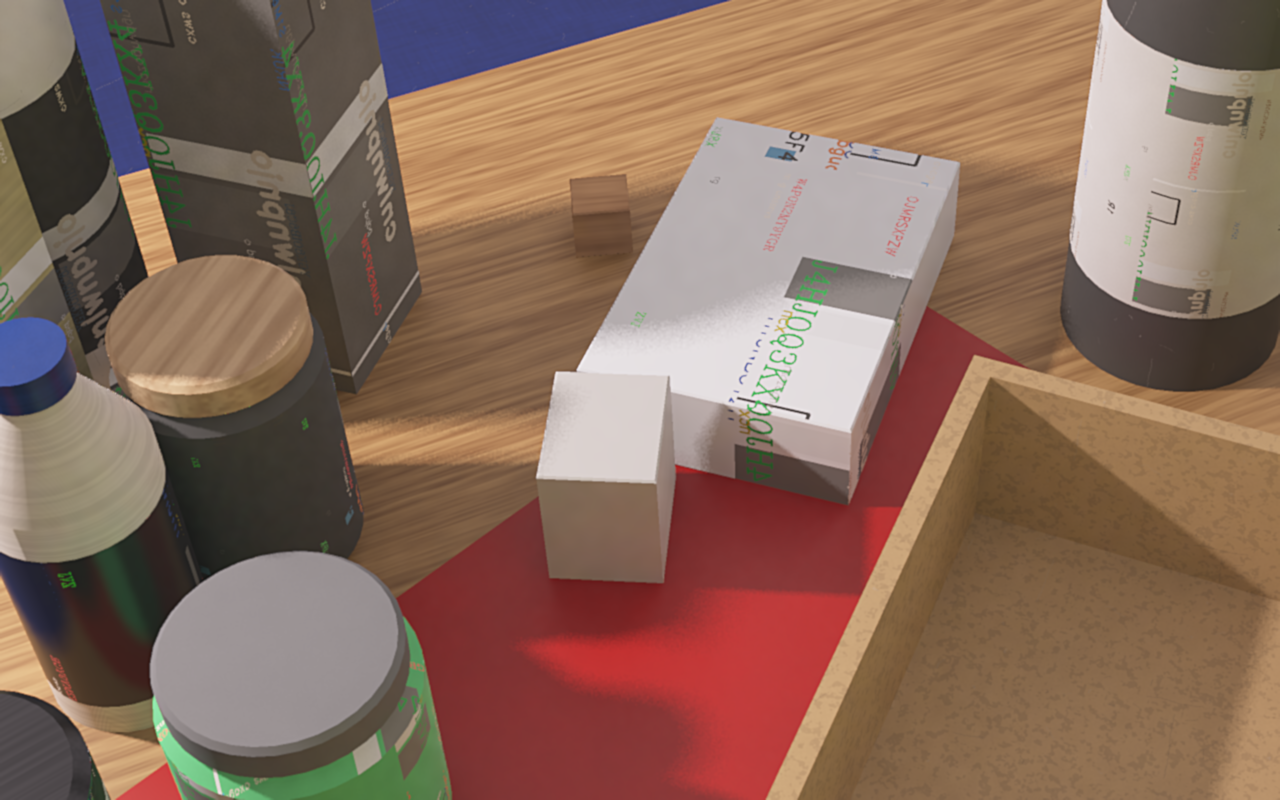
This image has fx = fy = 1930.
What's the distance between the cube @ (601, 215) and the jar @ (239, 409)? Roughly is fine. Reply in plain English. ~9 in
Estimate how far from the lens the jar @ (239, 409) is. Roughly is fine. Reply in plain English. Depth: 25 in.
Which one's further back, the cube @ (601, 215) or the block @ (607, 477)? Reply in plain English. The cube sits farther back.
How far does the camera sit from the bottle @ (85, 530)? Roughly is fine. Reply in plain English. It's roughly 24 in from the lens.
